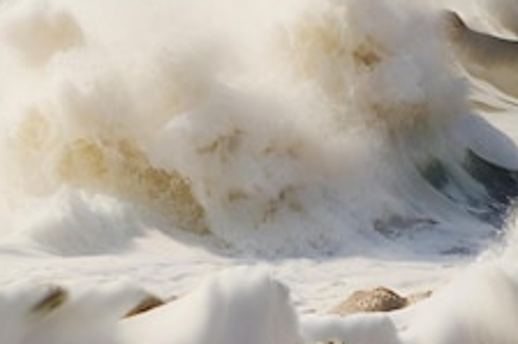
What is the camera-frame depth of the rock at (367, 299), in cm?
510.7
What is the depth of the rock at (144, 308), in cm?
258.6
